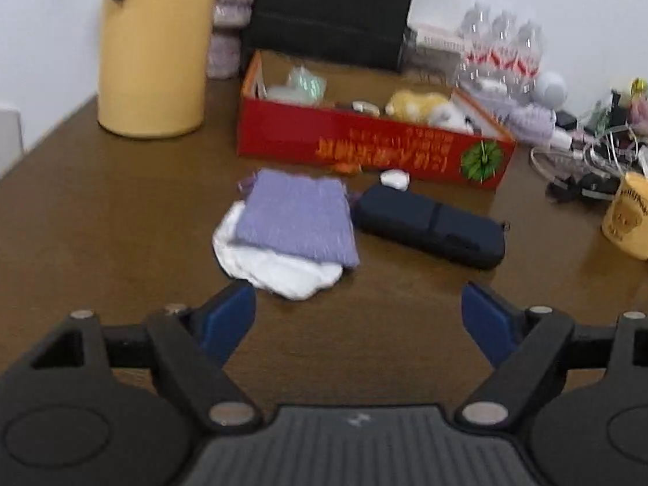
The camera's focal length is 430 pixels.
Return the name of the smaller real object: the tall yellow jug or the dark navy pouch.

dark navy pouch

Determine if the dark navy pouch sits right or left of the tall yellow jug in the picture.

right

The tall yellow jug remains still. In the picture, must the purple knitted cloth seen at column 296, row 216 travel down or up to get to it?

up

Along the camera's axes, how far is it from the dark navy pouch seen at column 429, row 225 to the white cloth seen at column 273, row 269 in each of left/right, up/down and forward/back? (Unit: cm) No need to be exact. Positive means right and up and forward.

-12, -2, -7

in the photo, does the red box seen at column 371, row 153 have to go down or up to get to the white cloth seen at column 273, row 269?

down

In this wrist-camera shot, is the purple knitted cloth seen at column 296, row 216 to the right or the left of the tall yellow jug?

right

